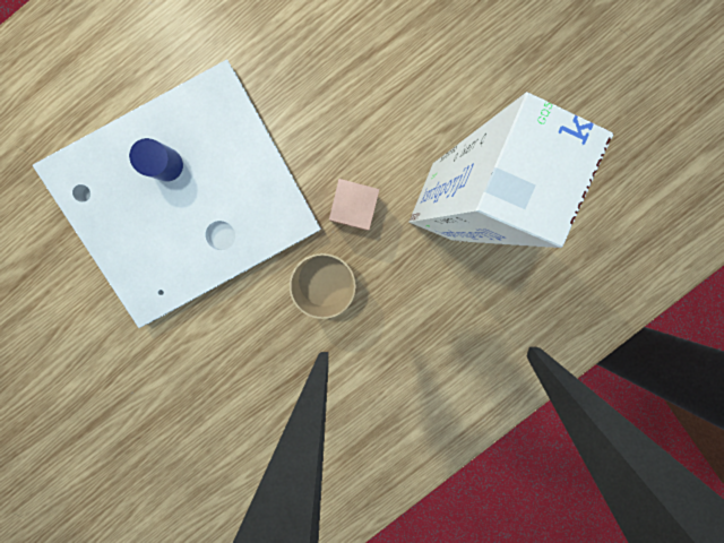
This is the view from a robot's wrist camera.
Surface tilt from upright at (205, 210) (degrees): 90 degrees
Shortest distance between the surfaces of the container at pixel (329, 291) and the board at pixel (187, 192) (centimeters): 1.7 cm
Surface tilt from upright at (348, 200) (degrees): 90 degrees
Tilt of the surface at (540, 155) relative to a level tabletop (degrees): 0 degrees
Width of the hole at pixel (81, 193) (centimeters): 1.5 cm
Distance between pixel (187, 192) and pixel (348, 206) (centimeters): 14.1 cm
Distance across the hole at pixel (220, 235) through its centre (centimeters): 2.6 cm
